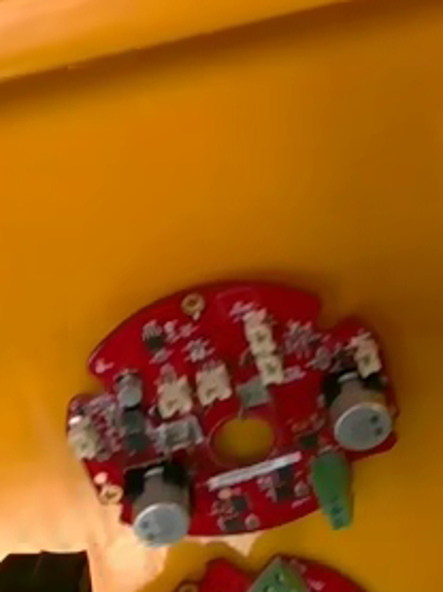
In this image, the depth of point [388, 426] is roughly 23 cm.
The estimated depth of point [158, 7] from the camera is 15 cm.
In the real scene, point [158, 7] and point [409, 403] are separated by 15 cm, point to point.
Seen from the camera, point [56, 441] lies at a depth of 26 cm.
From the viewpoint of this photo, point [316, 348] is 24 cm away.
The camera's distance to point [369, 348] comes out to 24 cm.
From the viewpoint of this photo, point [409, 403] is 26 cm away.
